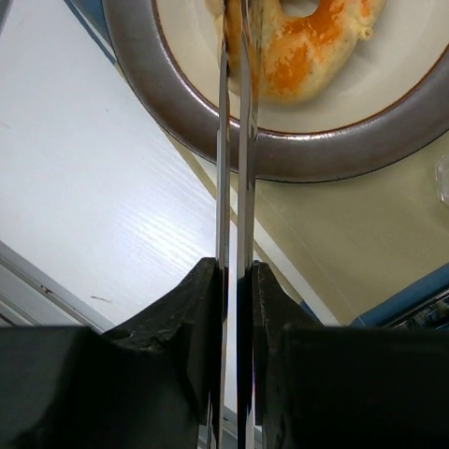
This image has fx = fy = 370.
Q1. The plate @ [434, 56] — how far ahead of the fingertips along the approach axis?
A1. Roughly 11 cm

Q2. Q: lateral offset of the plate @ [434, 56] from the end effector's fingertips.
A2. Right 10 cm

